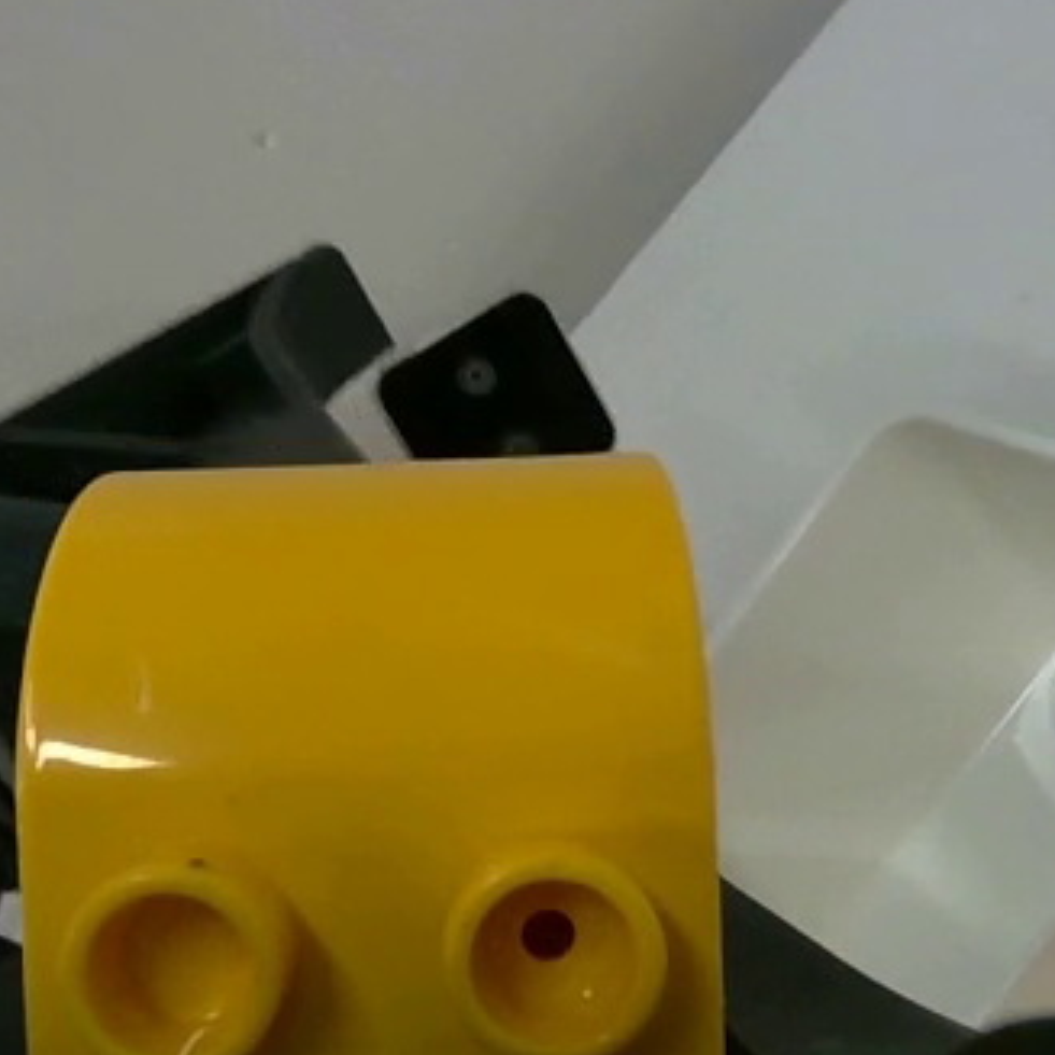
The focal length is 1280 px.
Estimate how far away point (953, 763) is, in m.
0.347
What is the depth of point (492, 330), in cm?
26.5
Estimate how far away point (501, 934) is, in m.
0.069
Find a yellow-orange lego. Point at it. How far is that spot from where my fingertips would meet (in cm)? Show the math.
Where the fingertips would meet: at (448, 800), depth: about 14.9 cm
Yellow-orange lego: at (369, 811), depth: about 7.0 cm
Ahead = object depth - fingertip depth = 7.0 - 14.9 = -7.9 cm
Right of the fingertips: about -0.2 cm
Down from the fingertips: about -1.0 cm
Distance = sqrt(ahead^2 + right^2 + down^2) = sqrt((-7.9)^2 + (-0.2)^2 + (-1.0)^2) = 8.0 cm
